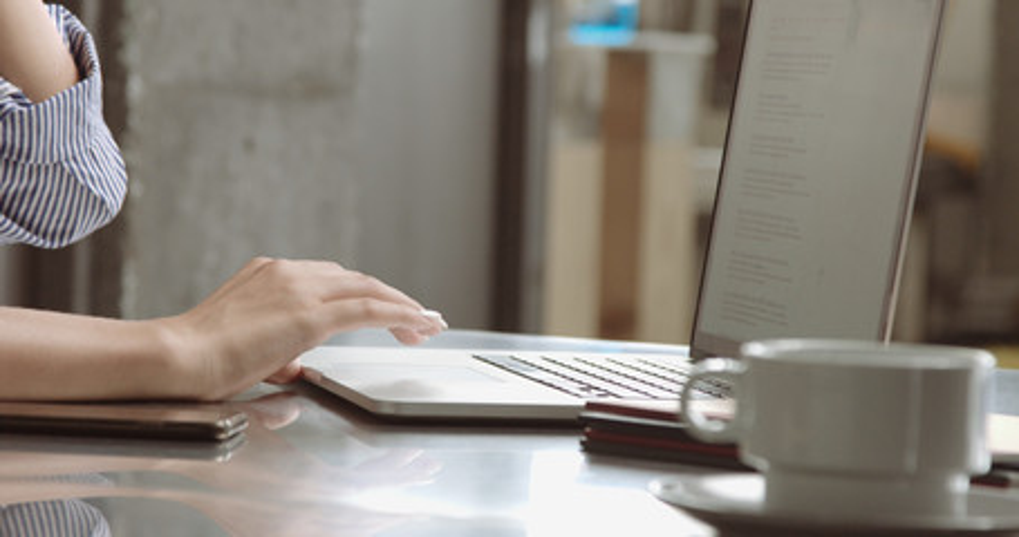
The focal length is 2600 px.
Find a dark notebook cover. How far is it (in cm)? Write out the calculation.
Pixel: (650, 435)
Edge pixels: (581, 417), (746, 468)
Size in the image = sqrt((746 - 581)**2 + (468 - 417)**2) = 173 px
True size ~ 7.8 cm
Depth = focal length * true size / size in the image = 2600 * 7.8 / 173 = 117.2 cm
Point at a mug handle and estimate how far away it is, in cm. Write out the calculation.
Pixel: (697, 417)
Edge pixels: (706, 441), (715, 359)
Size in the image = sqrt((715 - 706)**2 + (441 - 359)**2) = 82 px
True size ~ 3.1 cm
Depth = focal length * true size / size in the image = 2600 * 3.1 / 82 = 98.3 cm
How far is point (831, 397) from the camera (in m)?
0.938
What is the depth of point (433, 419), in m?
1.262
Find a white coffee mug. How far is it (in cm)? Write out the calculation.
Pixel: (854, 421)
Edge pixels: (684, 408), (984, 435)
Size in the image = sqrt((984 - 684)**2 + (435 - 408)**2) = 301 px
True size ~ 10.9 cm
Depth = focal length * true size / size in the image = 2600 * 10.9 / 301 = 94.2 cm
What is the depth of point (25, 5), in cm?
157.3
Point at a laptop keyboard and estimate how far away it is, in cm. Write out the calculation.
Pixel: (605, 374)
Edge pixels: (475, 356), (726, 388)
Size in the image = sqrt((726 - 475)**2 + (388 - 356)**2) = 253 px
True size ~ 13.5 cm
Depth = focal length * true size / size in the image = 2600 * 13.5 / 253 = 138.7 cm
